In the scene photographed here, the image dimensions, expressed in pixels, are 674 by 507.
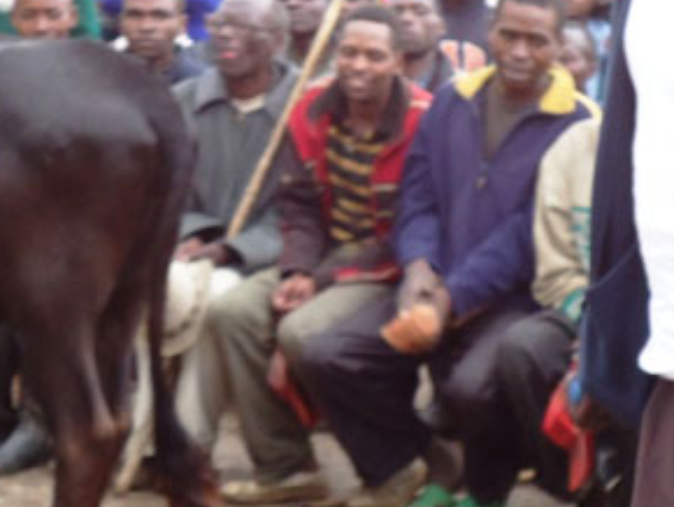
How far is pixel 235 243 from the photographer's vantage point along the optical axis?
7743 millimetres

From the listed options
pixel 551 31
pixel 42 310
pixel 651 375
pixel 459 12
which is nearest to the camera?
pixel 651 375

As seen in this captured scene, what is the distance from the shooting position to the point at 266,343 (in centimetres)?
758

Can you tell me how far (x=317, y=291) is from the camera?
7.59 m

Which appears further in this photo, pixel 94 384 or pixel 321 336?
pixel 321 336

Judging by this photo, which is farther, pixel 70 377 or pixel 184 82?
pixel 184 82

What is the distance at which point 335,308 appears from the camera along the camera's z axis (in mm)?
7379

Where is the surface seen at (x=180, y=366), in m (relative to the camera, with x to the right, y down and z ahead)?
(-0.56, 0.40, 7.76)

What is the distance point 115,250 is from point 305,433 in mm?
1640

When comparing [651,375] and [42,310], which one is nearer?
[651,375]

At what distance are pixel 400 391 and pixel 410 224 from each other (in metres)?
0.57

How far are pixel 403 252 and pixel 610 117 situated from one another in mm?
3853

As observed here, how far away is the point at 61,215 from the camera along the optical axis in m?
6.05

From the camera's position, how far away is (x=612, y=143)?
340cm

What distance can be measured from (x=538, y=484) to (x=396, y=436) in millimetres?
514

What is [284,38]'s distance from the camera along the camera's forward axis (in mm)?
8031

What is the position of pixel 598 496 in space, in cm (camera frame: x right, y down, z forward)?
(83, 77, 686)

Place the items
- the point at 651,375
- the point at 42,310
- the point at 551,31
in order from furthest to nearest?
the point at 551,31
the point at 42,310
the point at 651,375

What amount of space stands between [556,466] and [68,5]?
7.93ft

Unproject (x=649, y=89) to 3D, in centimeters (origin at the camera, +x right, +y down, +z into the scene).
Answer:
(46, -24, 320)

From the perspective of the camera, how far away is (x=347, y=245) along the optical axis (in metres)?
7.68

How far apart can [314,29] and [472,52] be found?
0.79 m

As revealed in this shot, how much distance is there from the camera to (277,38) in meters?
7.92
